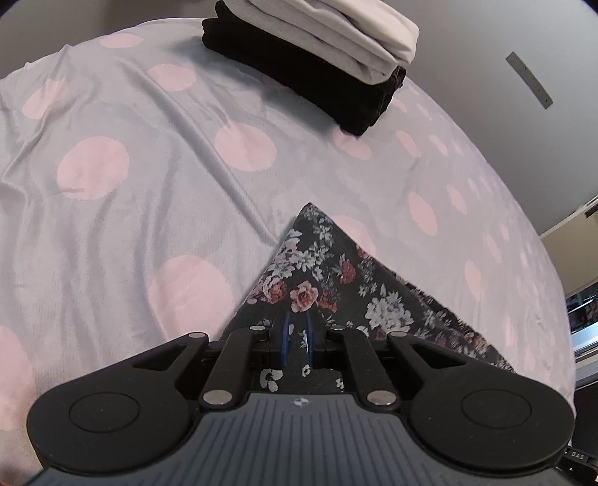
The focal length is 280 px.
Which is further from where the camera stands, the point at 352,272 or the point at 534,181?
the point at 534,181

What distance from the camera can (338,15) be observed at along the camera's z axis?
227 millimetres

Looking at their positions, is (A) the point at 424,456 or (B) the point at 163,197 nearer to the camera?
(A) the point at 424,456

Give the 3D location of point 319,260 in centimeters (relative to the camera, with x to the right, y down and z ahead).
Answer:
(1.5, 0.7, 23.2)

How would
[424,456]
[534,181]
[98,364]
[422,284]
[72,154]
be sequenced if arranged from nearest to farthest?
[424,456] → [98,364] → [72,154] → [422,284] → [534,181]

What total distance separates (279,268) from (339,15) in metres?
0.282

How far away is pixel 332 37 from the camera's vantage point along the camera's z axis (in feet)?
0.843

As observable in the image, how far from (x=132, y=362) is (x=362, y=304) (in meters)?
0.199

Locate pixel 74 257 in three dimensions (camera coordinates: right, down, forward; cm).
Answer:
(-15.3, 0.4, 14.3)

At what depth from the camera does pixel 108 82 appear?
0.702 ft

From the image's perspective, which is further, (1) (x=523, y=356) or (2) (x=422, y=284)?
(1) (x=523, y=356)

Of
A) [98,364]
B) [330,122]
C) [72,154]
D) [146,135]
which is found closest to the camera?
[98,364]

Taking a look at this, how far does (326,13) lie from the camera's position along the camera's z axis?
0.226m

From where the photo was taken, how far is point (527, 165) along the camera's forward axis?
1338 millimetres

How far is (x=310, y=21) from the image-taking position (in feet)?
0.805

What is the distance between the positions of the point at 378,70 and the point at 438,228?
0.791 ft

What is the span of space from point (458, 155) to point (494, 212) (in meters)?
0.181

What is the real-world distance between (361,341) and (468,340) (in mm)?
281

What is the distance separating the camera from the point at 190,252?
19.1 centimetres

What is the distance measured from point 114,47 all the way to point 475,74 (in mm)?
1863

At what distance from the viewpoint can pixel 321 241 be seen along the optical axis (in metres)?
0.240

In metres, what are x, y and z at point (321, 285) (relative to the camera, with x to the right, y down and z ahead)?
(0.016, 0.027, 0.224)

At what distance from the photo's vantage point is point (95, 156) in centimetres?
17.8
